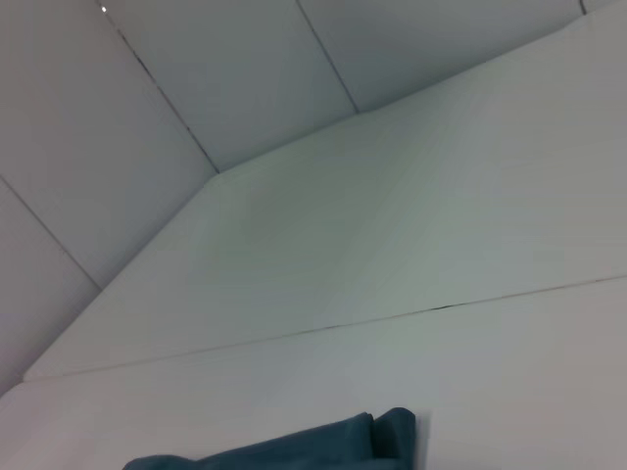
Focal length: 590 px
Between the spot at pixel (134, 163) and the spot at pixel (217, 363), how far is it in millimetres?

677

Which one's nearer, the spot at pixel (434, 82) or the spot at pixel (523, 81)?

spot at pixel (523, 81)

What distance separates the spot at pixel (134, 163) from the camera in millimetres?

1157

